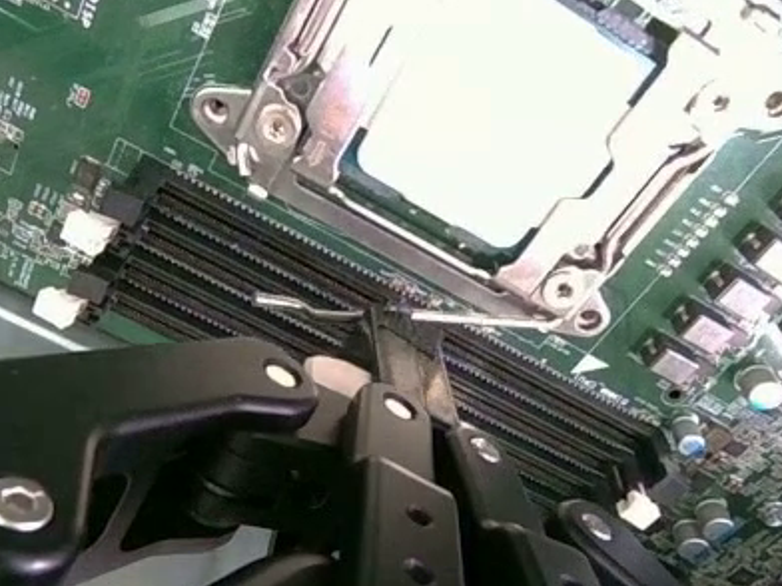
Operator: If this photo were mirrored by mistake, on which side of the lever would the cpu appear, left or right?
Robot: left
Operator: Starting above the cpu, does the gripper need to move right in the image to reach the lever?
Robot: no
